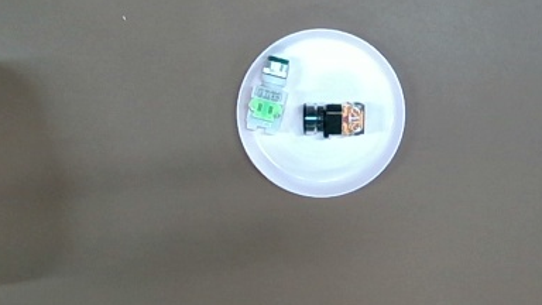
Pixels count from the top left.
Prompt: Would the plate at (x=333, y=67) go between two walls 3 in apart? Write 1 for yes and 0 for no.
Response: 0

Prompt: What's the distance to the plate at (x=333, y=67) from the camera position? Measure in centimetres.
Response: I'd estimate 60.8 cm.

